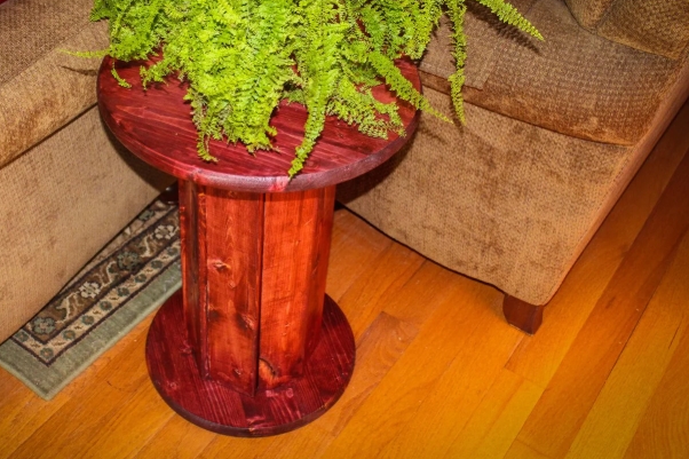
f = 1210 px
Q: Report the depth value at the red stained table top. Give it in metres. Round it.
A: approximately 1.7 m
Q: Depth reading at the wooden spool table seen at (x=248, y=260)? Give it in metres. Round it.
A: approximately 1.9 m
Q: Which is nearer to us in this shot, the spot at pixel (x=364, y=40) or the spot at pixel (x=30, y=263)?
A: the spot at pixel (x=364, y=40)
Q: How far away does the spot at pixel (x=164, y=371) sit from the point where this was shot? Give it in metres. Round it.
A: approximately 2.1 m
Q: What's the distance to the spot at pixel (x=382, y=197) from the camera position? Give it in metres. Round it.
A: approximately 2.3 m
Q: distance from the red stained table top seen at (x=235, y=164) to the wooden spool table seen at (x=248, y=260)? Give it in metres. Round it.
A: approximately 0.3 m
